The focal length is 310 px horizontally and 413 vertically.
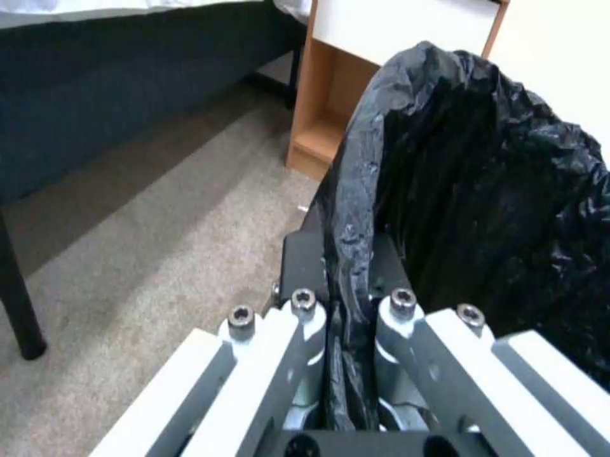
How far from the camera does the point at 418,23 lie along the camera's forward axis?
651 millimetres

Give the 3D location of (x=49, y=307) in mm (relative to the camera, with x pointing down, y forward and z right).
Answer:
(91, 465, -388)

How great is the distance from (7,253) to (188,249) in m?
0.276

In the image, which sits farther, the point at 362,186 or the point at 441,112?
the point at 441,112

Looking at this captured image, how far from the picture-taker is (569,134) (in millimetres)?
171

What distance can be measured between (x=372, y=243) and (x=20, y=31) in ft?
1.154

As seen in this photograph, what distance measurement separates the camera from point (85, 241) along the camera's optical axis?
559 mm

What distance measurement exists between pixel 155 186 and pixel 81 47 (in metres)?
0.389

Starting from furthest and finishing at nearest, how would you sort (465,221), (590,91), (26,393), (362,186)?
1. (590,91)
2. (26,393)
3. (465,221)
4. (362,186)

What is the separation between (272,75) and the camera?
121.9cm

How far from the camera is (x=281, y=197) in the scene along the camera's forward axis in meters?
0.787

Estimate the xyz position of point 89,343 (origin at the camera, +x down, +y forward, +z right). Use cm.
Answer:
(12.6, 44.5, -31.3)

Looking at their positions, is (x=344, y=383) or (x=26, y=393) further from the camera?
(x=26, y=393)

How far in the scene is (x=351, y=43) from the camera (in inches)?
28.07

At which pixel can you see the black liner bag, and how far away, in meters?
[483, 191], 0.191 meters

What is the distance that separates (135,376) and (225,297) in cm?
16.7

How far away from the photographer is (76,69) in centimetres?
33.7

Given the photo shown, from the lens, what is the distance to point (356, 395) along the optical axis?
0.094 m
